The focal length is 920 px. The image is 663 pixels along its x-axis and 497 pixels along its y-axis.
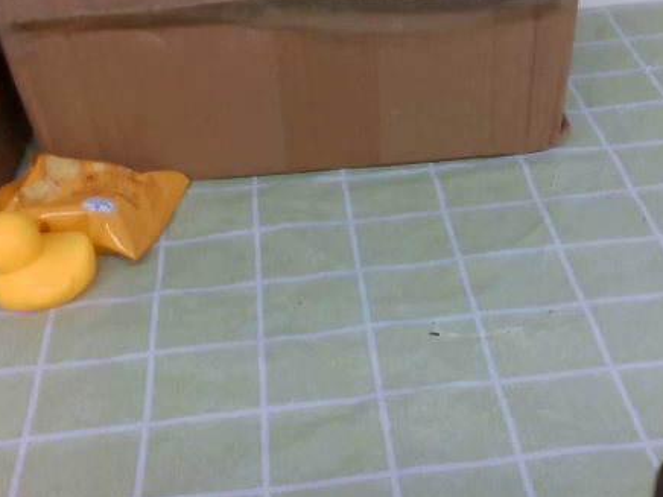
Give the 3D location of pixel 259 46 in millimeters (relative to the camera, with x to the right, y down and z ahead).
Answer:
(-36, -101, 467)

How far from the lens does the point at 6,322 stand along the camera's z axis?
1.445 feet

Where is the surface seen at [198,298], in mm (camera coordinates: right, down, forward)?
(-64, 24, 443)

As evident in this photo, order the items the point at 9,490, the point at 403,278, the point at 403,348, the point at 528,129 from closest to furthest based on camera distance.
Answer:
the point at 9,490, the point at 403,348, the point at 403,278, the point at 528,129

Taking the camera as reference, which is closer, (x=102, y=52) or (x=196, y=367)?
(x=196, y=367)

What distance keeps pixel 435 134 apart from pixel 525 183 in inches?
2.18

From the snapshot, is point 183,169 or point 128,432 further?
point 183,169

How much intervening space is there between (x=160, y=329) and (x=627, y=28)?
1.262ft

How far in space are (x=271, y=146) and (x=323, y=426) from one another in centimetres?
18.5

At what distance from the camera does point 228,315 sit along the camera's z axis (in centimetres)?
43.3

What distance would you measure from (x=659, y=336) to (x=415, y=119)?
0.575ft

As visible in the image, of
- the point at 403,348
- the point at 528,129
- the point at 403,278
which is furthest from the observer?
the point at 528,129

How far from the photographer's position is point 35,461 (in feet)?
1.230

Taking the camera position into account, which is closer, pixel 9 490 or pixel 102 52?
pixel 9 490

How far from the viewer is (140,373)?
40.8cm

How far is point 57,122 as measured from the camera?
1.609 ft

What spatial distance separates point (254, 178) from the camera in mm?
517

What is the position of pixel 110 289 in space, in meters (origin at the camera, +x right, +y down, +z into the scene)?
(-0.108, 0.020, 0.454)

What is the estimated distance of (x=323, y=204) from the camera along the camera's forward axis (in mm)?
494

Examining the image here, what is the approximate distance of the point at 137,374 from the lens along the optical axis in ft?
1.336

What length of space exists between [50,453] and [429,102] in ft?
0.846

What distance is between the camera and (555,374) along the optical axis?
0.388 m

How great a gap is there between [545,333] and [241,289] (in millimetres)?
145
